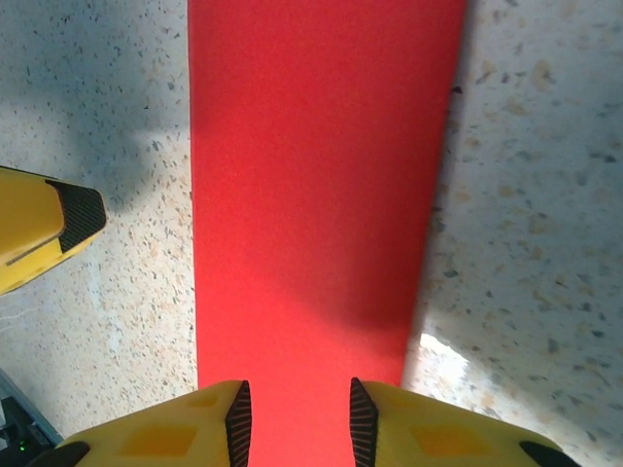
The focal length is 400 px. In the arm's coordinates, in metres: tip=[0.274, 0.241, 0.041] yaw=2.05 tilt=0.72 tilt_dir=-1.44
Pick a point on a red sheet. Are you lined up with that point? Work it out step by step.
Red sheet: at (319, 97)
Where the gripper would land if it went straight down: (372, 348)
Offset right in the picture ≈ -0.019 m
Offset up in the picture ≈ 0.071 m
Picture right, in the arm's axes = (cos(yaw), sin(yaw)) = (cos(2.05), sin(2.05)) = (-0.461, 0.887)
Picture up, in the arm's axes = (-sin(yaw), cos(yaw)) = (-0.887, -0.461)
Move = offset right × picture right + offset up × picture up = -0.019 × (-0.461, 0.887) + 0.071 × (-0.887, -0.461) = (-0.054, -0.050) m
Goal = tip + move = (0.274, 0.241) + (-0.054, -0.050) = (0.220, 0.191) m
Length of the move = √((-0.054)² + (-0.050)²) = 0.074 m
Lined up (within 0.02 m)? 0.074 ≥ 0.02, so no
